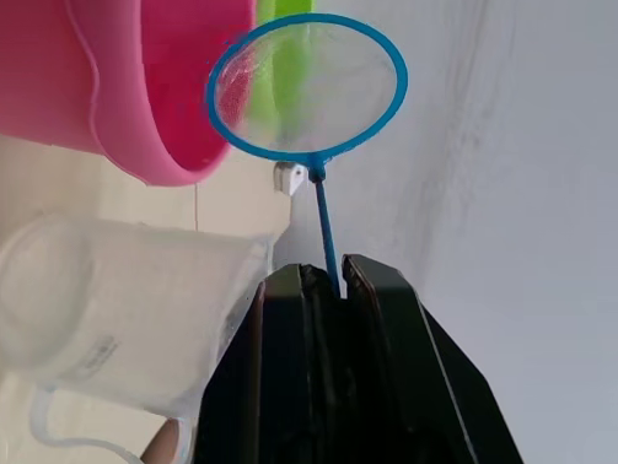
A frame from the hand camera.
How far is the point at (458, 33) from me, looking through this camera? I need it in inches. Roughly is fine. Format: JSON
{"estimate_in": 26}
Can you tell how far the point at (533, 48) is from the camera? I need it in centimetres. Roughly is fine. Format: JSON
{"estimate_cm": 64}
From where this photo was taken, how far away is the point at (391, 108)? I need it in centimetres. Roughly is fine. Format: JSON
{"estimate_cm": 17}
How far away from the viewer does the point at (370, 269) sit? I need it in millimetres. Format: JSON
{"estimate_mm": 83}
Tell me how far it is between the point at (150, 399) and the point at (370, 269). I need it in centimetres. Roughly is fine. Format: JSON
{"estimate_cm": 15}
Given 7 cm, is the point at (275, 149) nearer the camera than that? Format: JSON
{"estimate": false}
